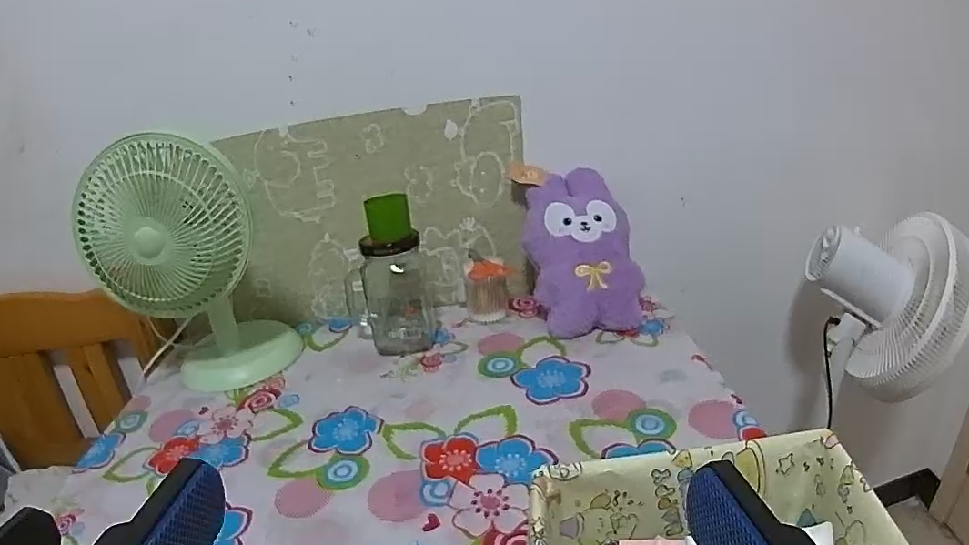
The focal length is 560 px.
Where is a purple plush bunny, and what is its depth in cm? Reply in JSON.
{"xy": [577, 229], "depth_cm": 66.5}
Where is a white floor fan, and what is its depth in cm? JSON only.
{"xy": [905, 291], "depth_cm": 59.3}
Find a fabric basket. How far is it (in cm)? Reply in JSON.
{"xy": [582, 505], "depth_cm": 30.5}
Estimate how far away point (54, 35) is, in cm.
62.3
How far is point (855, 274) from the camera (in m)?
0.61
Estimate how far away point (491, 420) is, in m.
0.53
